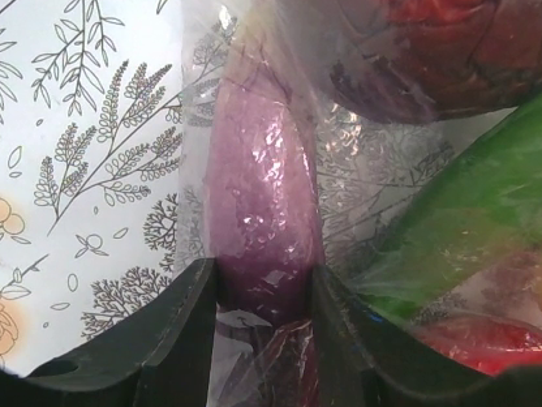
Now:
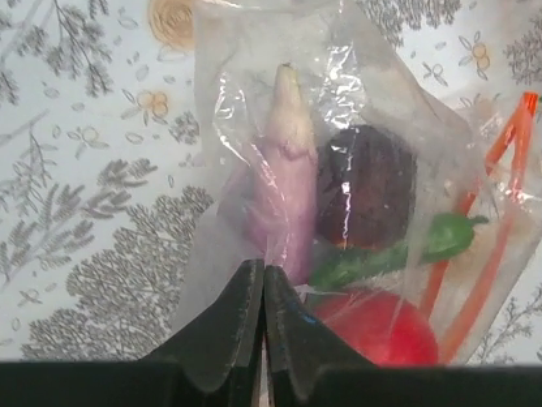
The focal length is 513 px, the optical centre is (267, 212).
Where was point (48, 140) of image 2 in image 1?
out of view
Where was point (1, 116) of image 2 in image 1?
out of view
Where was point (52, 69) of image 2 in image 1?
out of view
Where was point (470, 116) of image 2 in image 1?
out of view
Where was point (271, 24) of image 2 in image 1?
out of view
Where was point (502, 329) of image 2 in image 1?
out of view
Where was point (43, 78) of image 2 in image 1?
out of view
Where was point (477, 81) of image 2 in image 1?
out of view
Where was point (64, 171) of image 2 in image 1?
[137, 38]
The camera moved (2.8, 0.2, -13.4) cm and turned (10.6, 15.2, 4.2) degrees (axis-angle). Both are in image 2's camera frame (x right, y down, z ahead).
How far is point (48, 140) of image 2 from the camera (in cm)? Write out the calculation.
In image 1: out of view, so can't triangulate
Depth by eye ≈ 28.0 cm
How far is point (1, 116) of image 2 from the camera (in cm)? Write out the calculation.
In image 1: out of view, so can't triangulate
Depth by eye ≈ 27.3 cm
